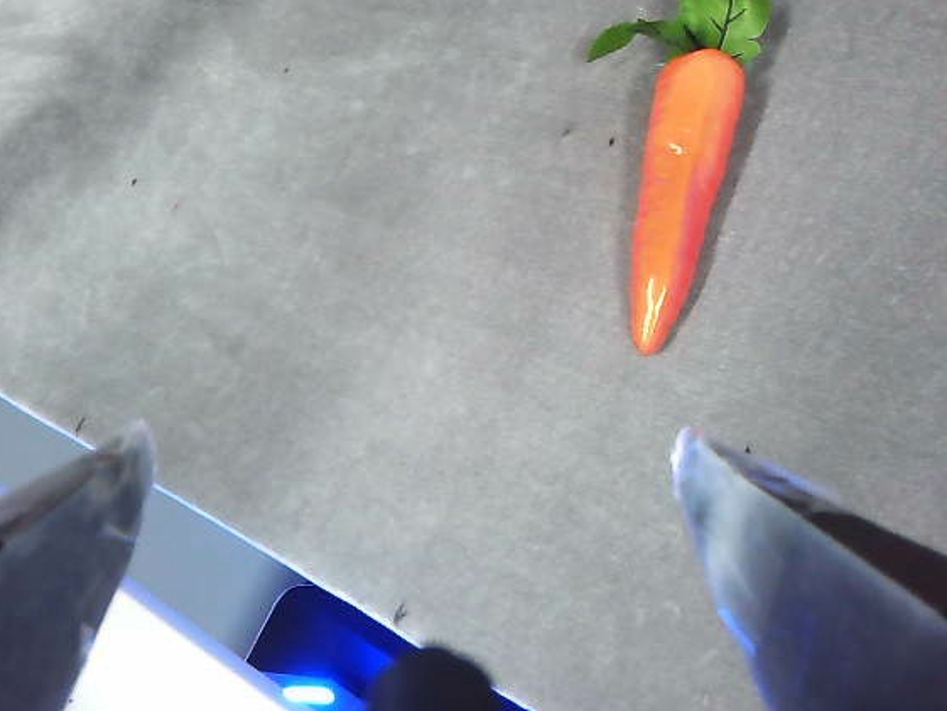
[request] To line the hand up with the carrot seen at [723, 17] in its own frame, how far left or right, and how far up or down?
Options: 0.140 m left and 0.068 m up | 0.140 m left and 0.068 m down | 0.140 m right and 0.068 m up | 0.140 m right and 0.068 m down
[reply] 0.140 m right and 0.068 m up
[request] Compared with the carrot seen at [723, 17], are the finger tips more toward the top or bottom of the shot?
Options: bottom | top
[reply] bottom
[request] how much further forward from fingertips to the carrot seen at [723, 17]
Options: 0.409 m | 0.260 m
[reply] 0.260 m
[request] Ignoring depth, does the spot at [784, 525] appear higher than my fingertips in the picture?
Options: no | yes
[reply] no
